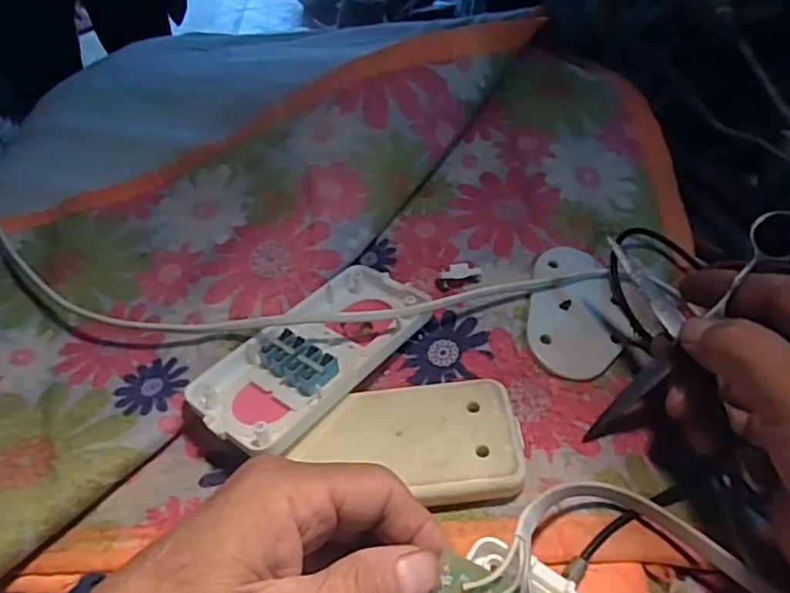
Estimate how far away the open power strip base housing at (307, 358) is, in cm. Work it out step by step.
Endpoints: (214, 435), (411, 287)
Actual span ≈ 12.5 cm
Span in pixels = sqrt((411 - 214)^2 + (435 - 287)^2) = 246 px
Focal length ≈ 610 px
Depth = focal length * actual span / span in pixels = 610 * 12.5 / 246 = 31.0 cm
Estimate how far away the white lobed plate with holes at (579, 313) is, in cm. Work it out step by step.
Endpoints: (572, 247), (572, 380)
Actual span ≈ 7.2 cm
Span in pixels = 380 - 247 = 133 px
Depth = focal length * actual span / span in pixels = 610 * 7.2 / 133 = 33.0 cm
